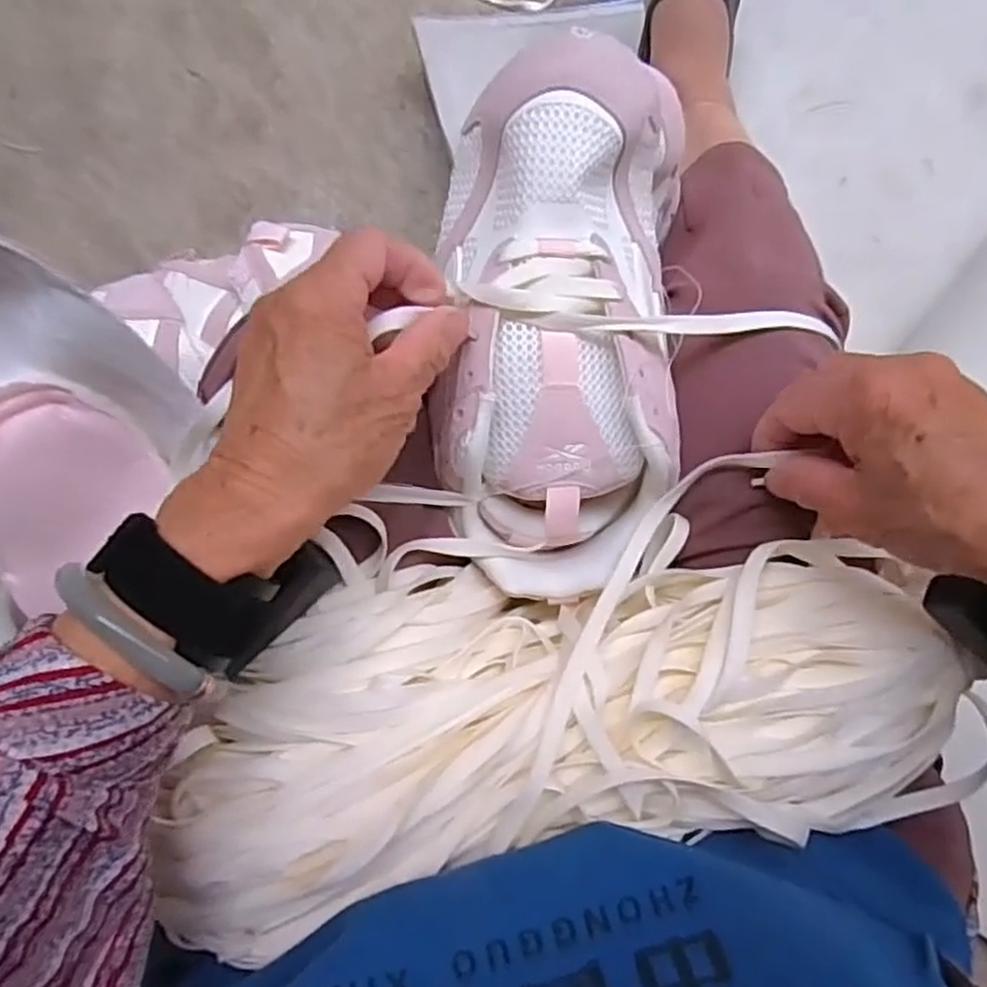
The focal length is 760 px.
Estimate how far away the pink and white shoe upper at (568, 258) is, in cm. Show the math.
Edge pixels: (557, 30), (550, 601)
Actual size ≈ 27.2 cm
Apparent size = √((557 − 550)² + (601 − 30)²) = 571 px
Distance from the camera = focal length × actual size / apparent size = 760 × 27.2 / 571 = 36.2 cm
